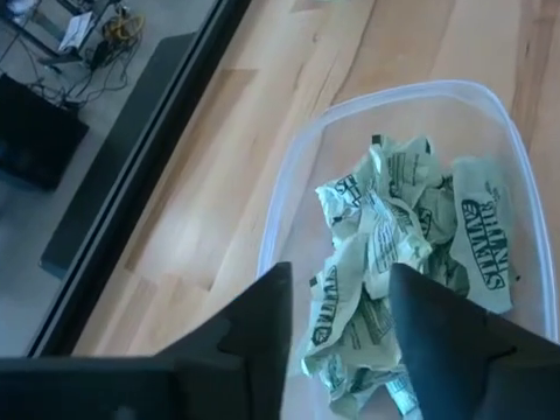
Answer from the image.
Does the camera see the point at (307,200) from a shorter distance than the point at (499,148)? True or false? false
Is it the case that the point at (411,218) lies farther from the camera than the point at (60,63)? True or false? false
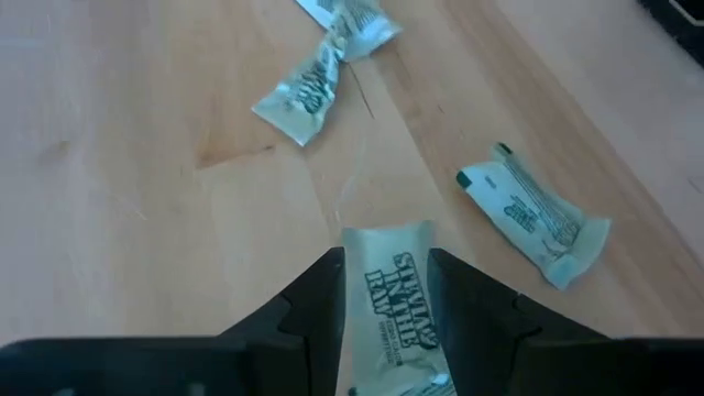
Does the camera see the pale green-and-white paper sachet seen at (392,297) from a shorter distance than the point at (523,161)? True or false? true
